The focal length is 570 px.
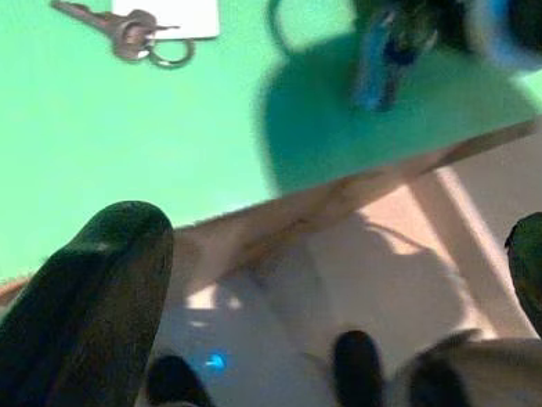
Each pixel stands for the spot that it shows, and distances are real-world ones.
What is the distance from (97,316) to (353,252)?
74.3cm

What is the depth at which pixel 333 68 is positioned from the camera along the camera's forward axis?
0.294 metres

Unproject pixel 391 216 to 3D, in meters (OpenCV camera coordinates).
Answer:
(0.179, 0.021, 0.818)

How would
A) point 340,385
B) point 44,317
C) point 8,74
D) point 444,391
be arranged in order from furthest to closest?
point 340,385
point 444,391
point 8,74
point 44,317

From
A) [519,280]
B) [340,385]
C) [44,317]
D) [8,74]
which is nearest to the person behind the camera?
[44,317]

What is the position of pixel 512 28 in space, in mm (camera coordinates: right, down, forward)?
(95, -69, 213)

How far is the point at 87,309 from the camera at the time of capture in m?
0.069

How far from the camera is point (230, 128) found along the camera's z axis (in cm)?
27.6

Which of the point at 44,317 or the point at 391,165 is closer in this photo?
the point at 44,317

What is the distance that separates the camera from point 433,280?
0.805m

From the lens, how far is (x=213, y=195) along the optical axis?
0.873ft

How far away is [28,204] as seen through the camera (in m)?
0.251

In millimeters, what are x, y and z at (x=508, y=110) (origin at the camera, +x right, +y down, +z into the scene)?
(134, -52, 306)

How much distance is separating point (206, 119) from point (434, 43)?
0.380 ft

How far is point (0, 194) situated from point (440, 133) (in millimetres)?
215

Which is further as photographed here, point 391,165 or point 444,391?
point 444,391

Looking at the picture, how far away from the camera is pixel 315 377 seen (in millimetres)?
741

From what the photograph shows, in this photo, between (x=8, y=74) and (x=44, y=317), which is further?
(x=8, y=74)

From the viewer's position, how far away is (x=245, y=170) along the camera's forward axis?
27.2 centimetres

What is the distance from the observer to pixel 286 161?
0.277 meters

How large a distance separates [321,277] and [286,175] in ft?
1.715

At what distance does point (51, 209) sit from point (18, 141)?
3.5 cm

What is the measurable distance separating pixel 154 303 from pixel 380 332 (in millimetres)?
720
